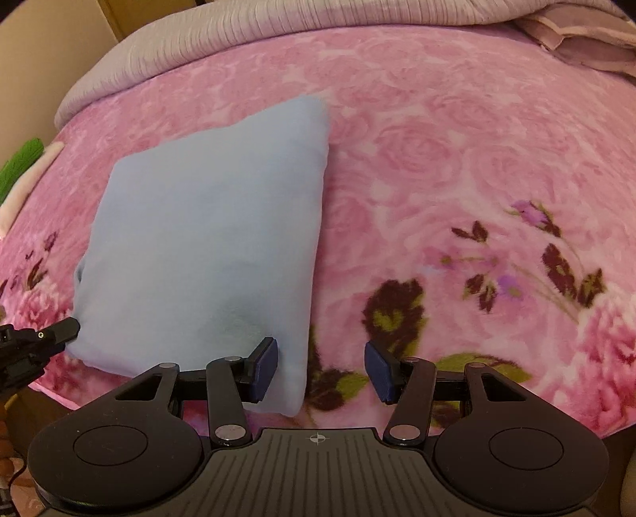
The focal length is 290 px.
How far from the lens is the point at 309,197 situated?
20.4cm

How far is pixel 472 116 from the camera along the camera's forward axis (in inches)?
10.35

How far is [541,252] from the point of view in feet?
0.56

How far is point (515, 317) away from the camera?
0.15m

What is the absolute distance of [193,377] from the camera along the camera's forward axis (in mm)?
86

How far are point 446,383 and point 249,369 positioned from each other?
0.07 m

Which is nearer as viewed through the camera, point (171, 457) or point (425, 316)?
point (171, 457)

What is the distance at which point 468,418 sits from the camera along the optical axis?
0.06 metres

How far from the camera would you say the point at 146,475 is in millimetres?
40

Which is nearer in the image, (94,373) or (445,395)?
(445,395)

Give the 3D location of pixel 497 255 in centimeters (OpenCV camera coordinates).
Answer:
(13.2, -1.5, 17.8)

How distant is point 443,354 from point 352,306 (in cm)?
6.3

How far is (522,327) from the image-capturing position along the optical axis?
0.496 ft

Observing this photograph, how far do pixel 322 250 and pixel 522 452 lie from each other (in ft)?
0.58

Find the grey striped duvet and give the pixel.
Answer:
(278, 28)

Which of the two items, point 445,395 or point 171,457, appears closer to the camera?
point 171,457

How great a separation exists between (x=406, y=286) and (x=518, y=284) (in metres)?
0.08

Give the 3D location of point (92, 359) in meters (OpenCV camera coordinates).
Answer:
(-0.161, 0.061, 0.172)
